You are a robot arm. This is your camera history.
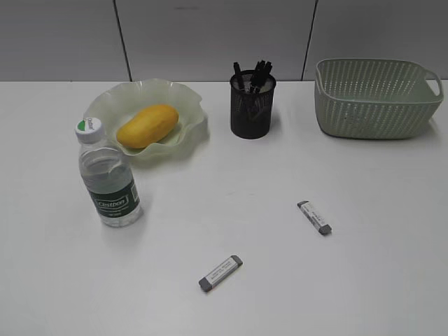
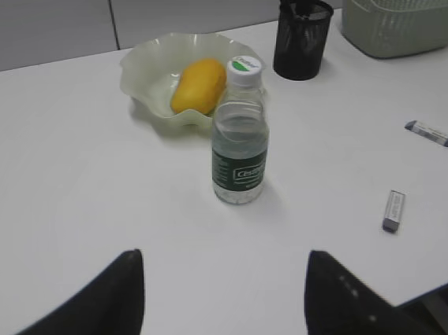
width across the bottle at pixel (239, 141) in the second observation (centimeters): 5.5
